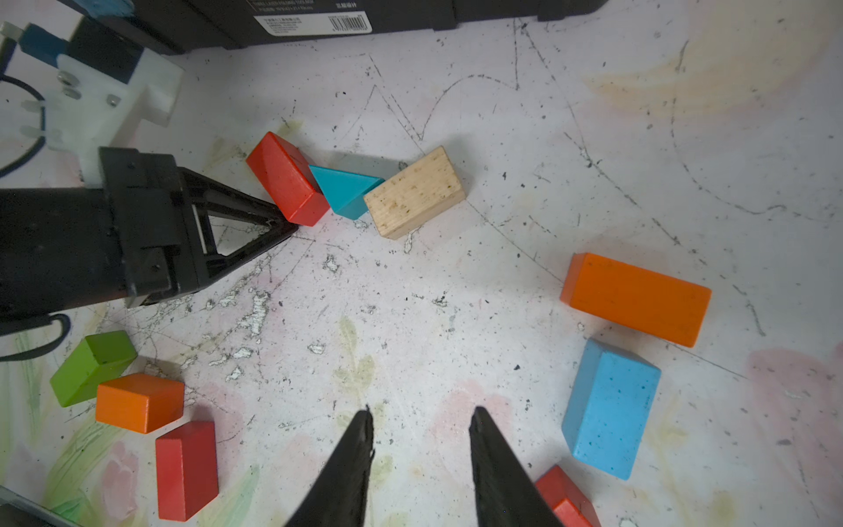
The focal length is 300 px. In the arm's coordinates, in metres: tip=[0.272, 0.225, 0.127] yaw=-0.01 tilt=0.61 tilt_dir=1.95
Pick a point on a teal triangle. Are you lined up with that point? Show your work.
Teal triangle: pixel (347, 189)
Spot straight below the gripper: (460, 354)
Offset right in the image ≈ -0.071 m
Offset up in the image ≈ 0.102 m
Image right, in the arm's axes = (cos(yaw), sin(yaw)) = (cos(-0.01), sin(-0.01)) = (1.000, -0.010)
Image up, in the arm's axes = (-sin(yaw), cos(yaw)) = (0.010, 1.000)
Move = offset right × image right + offset up × image up = -0.071 × (1.000, -0.010) + 0.102 × (0.010, 1.000) = (-0.070, 0.103) m
Target = tip + move = (0.272, 0.225) + (-0.070, 0.103) = (0.202, 0.328) m
Length of the move = √((-0.070)² + 0.103²) = 0.125 m
Lined up (within 0.02 m)? 0.125 ≥ 0.02, so no
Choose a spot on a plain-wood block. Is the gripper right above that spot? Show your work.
Plain-wood block: pixel (416, 192)
Spot straight below the gripper: (460, 354)
Offset right in the image ≈ -0.024 m
Offset up in the image ≈ 0.098 m
Image right, in the arm's axes = (cos(yaw), sin(yaw)) = (cos(-0.01), sin(-0.01)) = (1.000, -0.010)
Image up, in the arm's axes = (-sin(yaw), cos(yaw)) = (0.010, 1.000)
Move = offset right × image right + offset up × image up = -0.024 × (1.000, -0.010) + 0.098 × (0.010, 1.000) = (-0.023, 0.098) m
Target = tip + move = (0.272, 0.225) + (-0.023, 0.098) = (0.249, 0.323) m
Length of the move = √((-0.023)² + 0.098²) = 0.101 m
Lined up (within 0.02 m)? 0.101 ≥ 0.02, so no
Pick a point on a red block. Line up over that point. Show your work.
Red block: pixel (288, 178)
Spot straight below the gripper: (460, 354)
Offset right in the image ≈ -0.116 m
Offset up in the image ≈ 0.112 m
Image right, in the arm's axes = (cos(yaw), sin(yaw)) = (cos(-0.01), sin(-0.01)) = (1.000, -0.010)
Image up, in the arm's axes = (-sin(yaw), cos(yaw)) = (0.010, 1.000)
Move = offset right × image right + offset up × image up = -0.116 × (1.000, -0.010) + 0.112 × (0.010, 1.000) = (-0.115, 0.113) m
Target = tip + move = (0.272, 0.225) + (-0.115, 0.113) = (0.157, 0.338) m
Length of the move = √((-0.115)² + 0.113²) = 0.161 m
Lined up already (within 0.02 m)? 0.161 ≥ 0.02, so no
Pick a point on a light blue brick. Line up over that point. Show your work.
Light blue brick: pixel (611, 407)
Spot straight below the gripper: (460, 354)
Offset right in the image ≈ 0.083 m
Offset up in the image ≈ -0.015 m
Image right, in the arm's axes = (cos(yaw), sin(yaw)) = (cos(-0.01), sin(-0.01)) = (1.000, -0.010)
Image up, in the arm's axes = (-sin(yaw), cos(yaw)) = (0.010, 1.000)
Move = offset right × image right + offset up × image up = 0.083 × (1.000, -0.010) + (-0.015) × (0.010, 1.000) = (0.083, -0.016) m
Target = tip + move = (0.272, 0.225) + (0.083, -0.016) = (0.355, 0.209) m
Length of the move = √(0.083² + (-0.016)²) = 0.085 m
Lined up already (within 0.02 m)? 0.085 ≥ 0.02, so no
